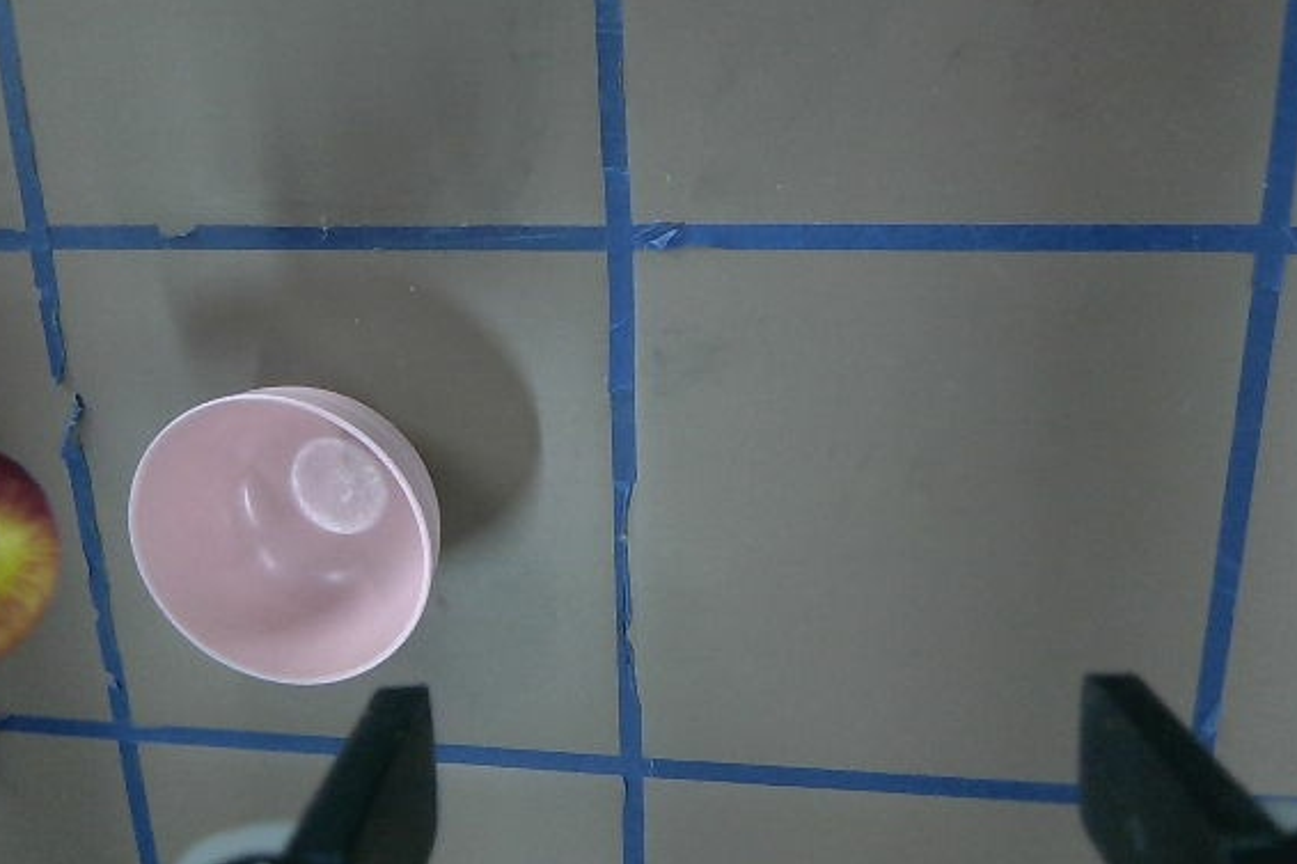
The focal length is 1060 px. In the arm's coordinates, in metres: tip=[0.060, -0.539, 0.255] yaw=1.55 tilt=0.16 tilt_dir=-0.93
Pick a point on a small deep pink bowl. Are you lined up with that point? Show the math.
Small deep pink bowl: pixel (283, 507)
Going straight down, the gripper lands at: (789, 338)
Error right in the image ≈ -0.218 m
Error up in the image ≈ -0.078 m
Image right, in the arm's axes = (cos(yaw), sin(yaw)) = (cos(1.55), sin(1.55)) = (0.021, 1.000)
Image up, in the arm's axes = (-sin(yaw), cos(yaw)) = (-1.000, 0.021)
Move = error right × image right + error up × image up = -0.218 × (0.021, 1.000) + (-0.078) × (-1.000, 0.021) = (0.073, -0.220) m
Target = tip + move = (0.060, -0.539) + (0.073, -0.220) = (0.133, -0.759) m
Distance to move = √(0.073² + (-0.220)²) = 0.232 m
Lined up (within 0.02 m)? 0.232 ≥ 0.02, so no
